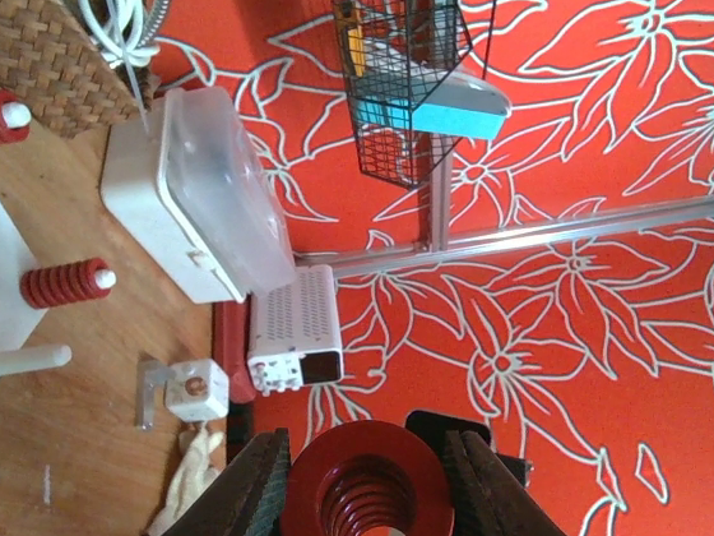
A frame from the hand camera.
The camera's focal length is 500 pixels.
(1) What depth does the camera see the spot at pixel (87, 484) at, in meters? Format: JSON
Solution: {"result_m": 0.41}
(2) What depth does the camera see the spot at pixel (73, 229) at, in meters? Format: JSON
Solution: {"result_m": 0.45}
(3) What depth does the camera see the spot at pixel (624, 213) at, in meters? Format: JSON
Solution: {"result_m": 0.93}
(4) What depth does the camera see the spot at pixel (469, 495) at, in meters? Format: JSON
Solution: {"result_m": 0.07}
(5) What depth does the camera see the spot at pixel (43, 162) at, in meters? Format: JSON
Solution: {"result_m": 0.43}
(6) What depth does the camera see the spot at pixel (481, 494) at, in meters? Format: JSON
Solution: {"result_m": 0.07}
